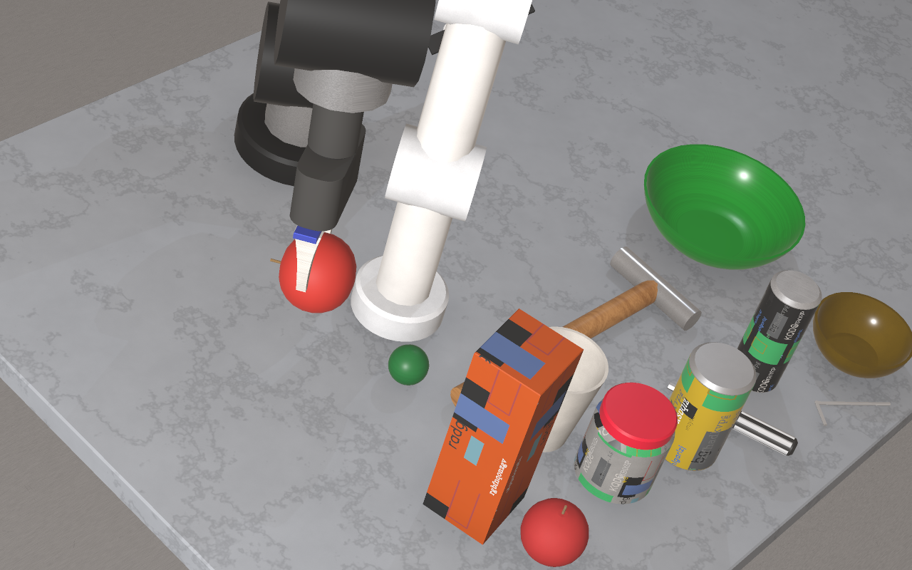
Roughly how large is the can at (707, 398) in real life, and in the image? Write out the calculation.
Actual size ≈ 13.2 cm
Edge pixels: (674, 465), (733, 347)
Size in pixels = √((733 − 674)² + (465 − 347)²) = 132 px
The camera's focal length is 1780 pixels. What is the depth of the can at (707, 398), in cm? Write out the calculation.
Distance = focal length × actual size / size in pixels = 1780 × 13.2 / 132 = 178.0 cm
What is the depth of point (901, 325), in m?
1.90
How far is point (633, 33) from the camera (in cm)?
223.0
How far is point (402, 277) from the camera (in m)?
1.73
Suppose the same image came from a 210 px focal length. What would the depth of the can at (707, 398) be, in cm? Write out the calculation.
Distance = focal length × actual size / size in pixels = 210 × 13.2 / 132 = 21.0 cm
